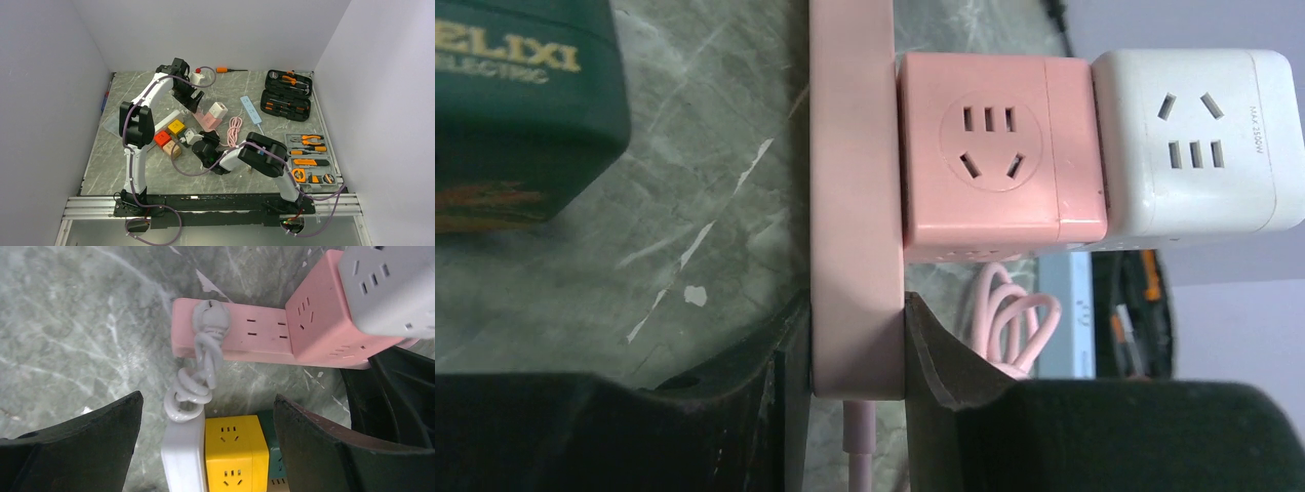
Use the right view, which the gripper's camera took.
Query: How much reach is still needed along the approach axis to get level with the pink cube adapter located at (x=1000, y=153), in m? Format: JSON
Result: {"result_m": 0.020}
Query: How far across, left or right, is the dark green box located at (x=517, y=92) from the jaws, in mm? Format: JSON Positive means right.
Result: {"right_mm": -38}
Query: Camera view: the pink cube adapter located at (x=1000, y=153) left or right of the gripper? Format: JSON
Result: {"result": "right"}
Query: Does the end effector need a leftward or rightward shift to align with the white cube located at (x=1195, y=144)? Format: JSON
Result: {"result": "right"}
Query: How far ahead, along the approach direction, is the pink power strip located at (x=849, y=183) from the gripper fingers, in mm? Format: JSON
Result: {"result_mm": 16}
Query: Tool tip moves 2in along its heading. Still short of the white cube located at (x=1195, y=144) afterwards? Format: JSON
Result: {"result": false}
